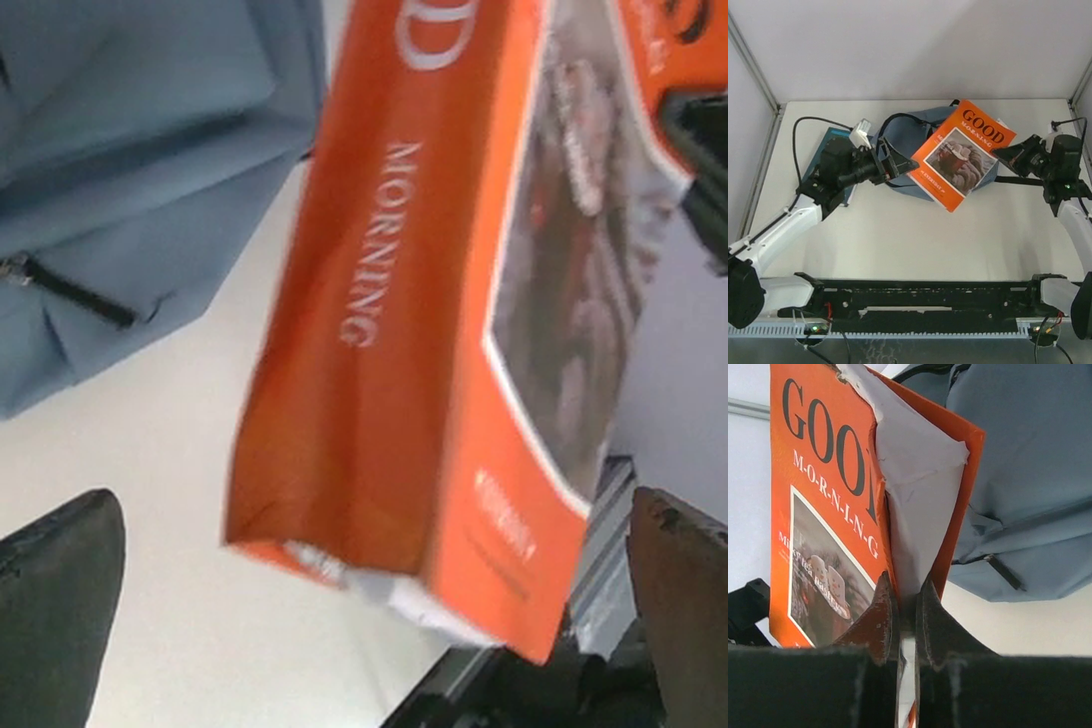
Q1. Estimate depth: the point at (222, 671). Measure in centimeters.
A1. Approximately 40.4cm.

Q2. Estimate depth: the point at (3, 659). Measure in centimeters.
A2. Approximately 10.1cm.

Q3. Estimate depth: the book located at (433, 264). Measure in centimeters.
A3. Approximately 15.0cm.

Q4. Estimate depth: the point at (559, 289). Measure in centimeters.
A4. Approximately 23.1cm.

